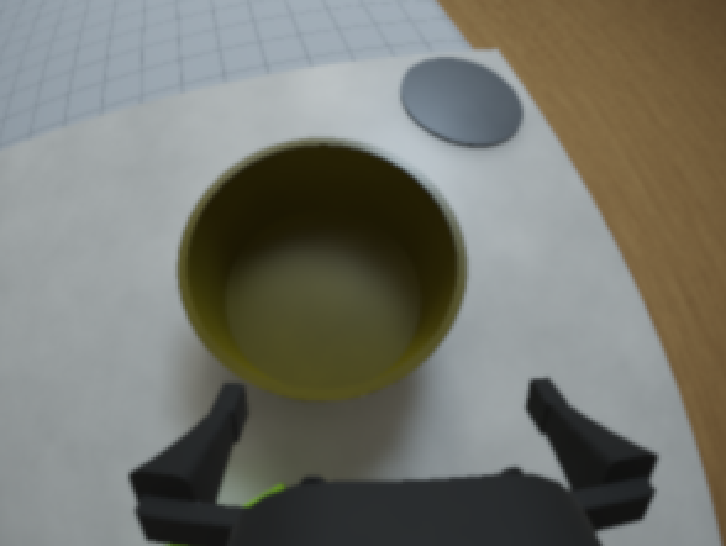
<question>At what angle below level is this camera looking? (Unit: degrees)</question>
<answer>65</answer>
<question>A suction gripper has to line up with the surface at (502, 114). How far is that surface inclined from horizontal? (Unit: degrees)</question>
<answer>0</answer>
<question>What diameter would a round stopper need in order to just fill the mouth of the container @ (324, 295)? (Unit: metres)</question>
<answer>0.11</answer>
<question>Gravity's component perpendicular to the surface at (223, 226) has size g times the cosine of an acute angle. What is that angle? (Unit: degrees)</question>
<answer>82</answer>
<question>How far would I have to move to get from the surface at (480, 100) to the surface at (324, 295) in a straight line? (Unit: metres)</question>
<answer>0.18</answer>
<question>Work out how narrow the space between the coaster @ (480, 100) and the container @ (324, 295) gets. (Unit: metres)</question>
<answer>0.07</answer>
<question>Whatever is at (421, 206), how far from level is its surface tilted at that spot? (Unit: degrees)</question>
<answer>82</answer>
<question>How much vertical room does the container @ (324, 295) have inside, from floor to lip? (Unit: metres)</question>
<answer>0.05</answer>
